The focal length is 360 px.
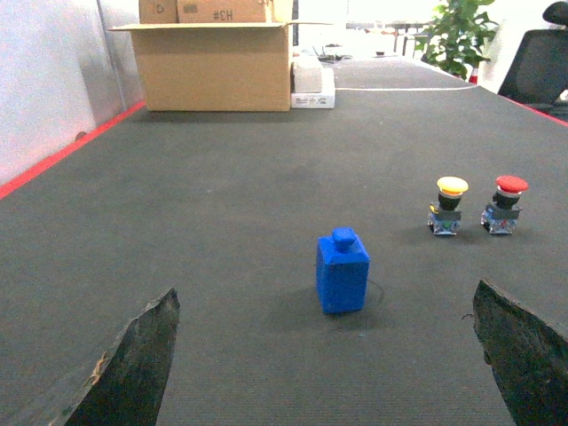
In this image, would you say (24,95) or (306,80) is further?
(306,80)

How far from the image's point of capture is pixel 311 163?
0.76 m

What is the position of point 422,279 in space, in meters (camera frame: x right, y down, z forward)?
(0.159, 0.069, 0.436)

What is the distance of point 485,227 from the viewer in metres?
0.53

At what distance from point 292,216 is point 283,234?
5.3 cm

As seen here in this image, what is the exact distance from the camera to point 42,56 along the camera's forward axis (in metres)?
0.80

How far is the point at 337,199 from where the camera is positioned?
0.62 metres

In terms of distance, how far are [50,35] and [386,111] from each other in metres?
0.91

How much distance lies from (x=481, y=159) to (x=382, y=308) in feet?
1.80

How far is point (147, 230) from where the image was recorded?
54.1cm

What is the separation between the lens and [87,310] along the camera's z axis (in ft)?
1.32

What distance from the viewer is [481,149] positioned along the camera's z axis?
831 mm

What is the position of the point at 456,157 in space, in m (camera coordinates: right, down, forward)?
(0.362, -0.144, 0.787)

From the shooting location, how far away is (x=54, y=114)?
84.2cm

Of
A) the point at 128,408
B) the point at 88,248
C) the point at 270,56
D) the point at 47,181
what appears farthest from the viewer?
the point at 270,56

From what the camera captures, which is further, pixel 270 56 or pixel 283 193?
pixel 270 56

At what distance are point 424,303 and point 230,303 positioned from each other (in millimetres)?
219

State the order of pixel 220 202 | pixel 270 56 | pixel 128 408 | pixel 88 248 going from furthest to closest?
1. pixel 270 56
2. pixel 220 202
3. pixel 88 248
4. pixel 128 408

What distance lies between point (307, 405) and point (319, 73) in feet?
3.32

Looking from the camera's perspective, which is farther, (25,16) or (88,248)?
(25,16)

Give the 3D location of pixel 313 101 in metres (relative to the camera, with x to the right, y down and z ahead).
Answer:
(0.069, -0.385, 1.135)

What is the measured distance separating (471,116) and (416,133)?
0.27 m

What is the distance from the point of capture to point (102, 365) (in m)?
0.07
